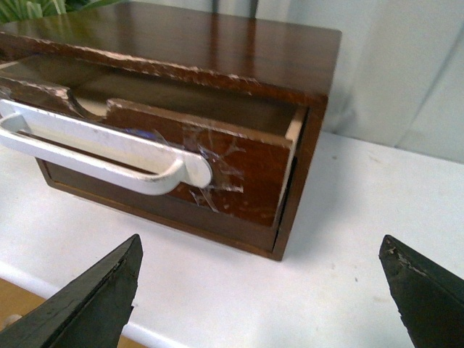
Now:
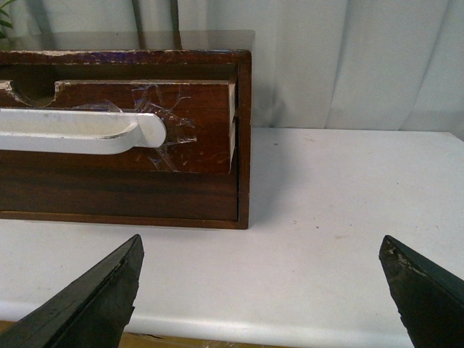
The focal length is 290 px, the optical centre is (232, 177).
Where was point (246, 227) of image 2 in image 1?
[280, 259]
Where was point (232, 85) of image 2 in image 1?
[297, 130]
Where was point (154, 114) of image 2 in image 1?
[202, 156]
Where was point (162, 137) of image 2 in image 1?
[207, 179]
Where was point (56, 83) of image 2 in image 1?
[108, 101]
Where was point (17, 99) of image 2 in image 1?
[71, 108]
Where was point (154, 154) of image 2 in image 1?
[196, 190]
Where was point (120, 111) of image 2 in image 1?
[167, 144]
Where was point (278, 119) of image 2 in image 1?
[344, 127]
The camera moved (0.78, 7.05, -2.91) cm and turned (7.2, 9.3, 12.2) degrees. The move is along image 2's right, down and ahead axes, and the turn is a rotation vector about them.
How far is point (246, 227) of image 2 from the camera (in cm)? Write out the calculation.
In image 1: (280, 259)
Lens distortion: small
With the camera's turn undone = (280, 259) rotated by (-7.2, -9.3, -12.2) degrees = (254, 290)
Shift in y = 290 - 227 = 63 px
Pixels from centre = 290 - 177 = 113 px
Depth = (focal length * move down - pixels from centre * move ahead) / shift = (290 * 7.05 - 113 * (-2.91)) / 63 = (2044.5 - (-328.83)) / 63 = 2373.33 / 63 = 37.7 cm
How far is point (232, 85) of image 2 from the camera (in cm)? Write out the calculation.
In image 1: (297, 130)
Lens distortion: small
With the camera's turn undone = (297, 130) rotated by (-7.2, -9.3, -12.2) degrees = (241, 160)
Shift in y = 160 - 85 = 75 px
Pixels from centre = 160 - 177 = -17 px
Depth = (focal length * move down - pixels from centre * move ahead) / shift = (290 * 7.05 - (-17) * (-2.91)) / 75 = (2044.5 - 49.47) / 75 = 1995.03 / 75 = 26.6 cm
